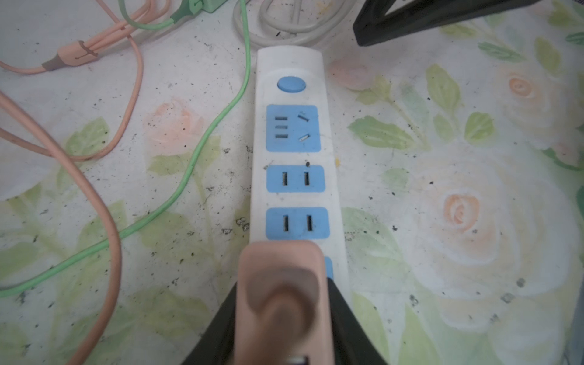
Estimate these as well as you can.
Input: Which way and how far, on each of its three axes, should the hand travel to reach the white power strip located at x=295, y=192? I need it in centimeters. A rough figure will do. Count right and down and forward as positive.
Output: 1, -3, 4
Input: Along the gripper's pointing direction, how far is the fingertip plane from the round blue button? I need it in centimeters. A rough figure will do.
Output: 10
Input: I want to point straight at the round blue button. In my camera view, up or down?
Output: up
